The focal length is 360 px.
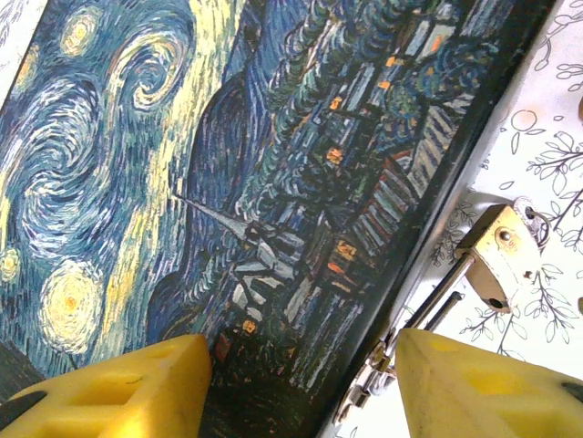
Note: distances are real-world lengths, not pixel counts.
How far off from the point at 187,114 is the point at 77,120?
52 millimetres

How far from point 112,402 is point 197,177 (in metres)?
0.060

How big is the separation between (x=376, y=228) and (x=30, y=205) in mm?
135

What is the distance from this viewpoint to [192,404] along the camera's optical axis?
0.081 meters

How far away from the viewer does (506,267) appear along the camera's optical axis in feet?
0.403

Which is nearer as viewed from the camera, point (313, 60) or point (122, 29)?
point (313, 60)

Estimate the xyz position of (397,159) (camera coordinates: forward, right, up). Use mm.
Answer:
(80, 23, 14)

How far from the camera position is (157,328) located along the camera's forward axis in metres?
0.104

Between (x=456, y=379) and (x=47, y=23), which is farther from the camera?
(x=47, y=23)

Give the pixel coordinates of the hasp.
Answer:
[373,374]

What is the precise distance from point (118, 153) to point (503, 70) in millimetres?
113

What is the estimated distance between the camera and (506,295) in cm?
12.2

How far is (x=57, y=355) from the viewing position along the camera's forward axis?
0.121 meters

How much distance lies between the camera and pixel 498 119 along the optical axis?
0.080 metres

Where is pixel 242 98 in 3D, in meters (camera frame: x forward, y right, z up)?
(0.100, -0.015, 0.034)

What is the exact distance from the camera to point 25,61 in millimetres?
149

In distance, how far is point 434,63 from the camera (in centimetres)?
7.9

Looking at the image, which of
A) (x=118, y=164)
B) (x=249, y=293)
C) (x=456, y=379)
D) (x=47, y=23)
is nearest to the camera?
(x=456, y=379)
